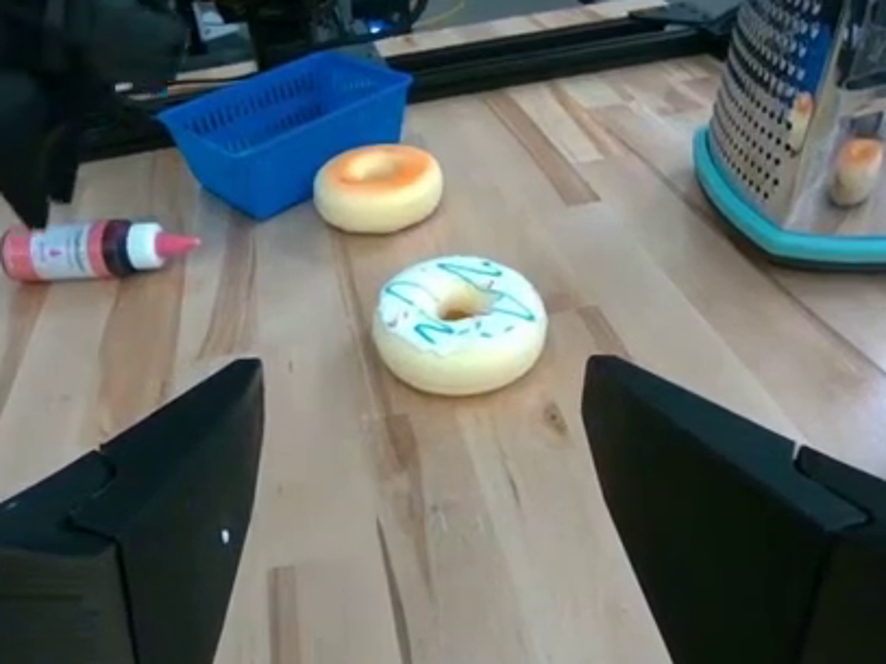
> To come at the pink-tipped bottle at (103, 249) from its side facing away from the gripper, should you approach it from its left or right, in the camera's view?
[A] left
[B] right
[A]
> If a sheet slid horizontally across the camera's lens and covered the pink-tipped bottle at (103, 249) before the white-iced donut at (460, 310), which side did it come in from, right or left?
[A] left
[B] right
[A]
